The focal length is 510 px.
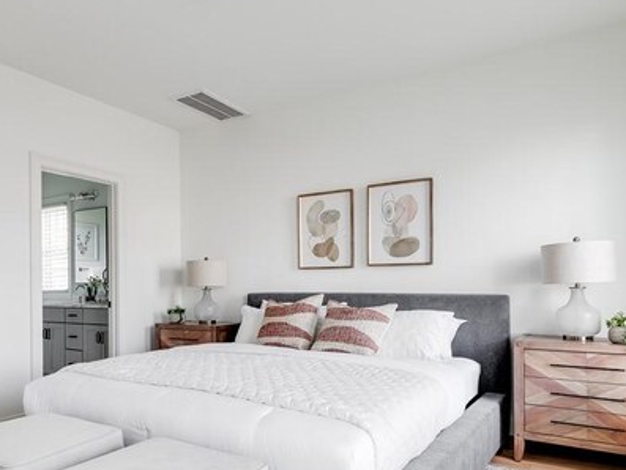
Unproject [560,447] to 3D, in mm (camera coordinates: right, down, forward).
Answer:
(1551, 1339, 3267)

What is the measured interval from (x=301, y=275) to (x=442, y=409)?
2178mm

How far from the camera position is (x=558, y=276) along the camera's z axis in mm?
3011

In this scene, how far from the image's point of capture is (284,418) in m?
1.79

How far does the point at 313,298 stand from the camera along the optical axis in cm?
393

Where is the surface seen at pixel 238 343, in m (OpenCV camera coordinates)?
(-0.57, 0.83, 3.86)

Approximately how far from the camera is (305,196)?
4.43 m

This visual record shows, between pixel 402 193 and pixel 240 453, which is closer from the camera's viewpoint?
pixel 240 453

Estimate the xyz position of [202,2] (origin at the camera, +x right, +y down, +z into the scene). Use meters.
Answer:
(-0.62, -1.29, 2.90)

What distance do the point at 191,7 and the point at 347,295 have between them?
230cm

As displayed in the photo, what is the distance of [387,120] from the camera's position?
13.5 ft

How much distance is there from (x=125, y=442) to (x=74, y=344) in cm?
344

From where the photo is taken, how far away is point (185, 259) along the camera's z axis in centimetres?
512

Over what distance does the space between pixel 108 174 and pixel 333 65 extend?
6.91 feet

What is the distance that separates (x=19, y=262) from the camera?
361 cm

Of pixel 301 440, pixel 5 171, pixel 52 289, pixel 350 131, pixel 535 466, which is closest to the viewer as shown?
pixel 301 440

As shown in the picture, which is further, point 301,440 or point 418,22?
point 418,22

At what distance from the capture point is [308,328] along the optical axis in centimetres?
355

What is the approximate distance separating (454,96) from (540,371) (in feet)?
6.54

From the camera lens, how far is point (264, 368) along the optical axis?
8.47 ft

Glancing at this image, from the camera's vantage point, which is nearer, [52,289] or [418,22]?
[418,22]

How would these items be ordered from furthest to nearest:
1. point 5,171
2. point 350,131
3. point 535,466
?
point 350,131 → point 5,171 → point 535,466

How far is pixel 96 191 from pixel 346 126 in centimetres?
297
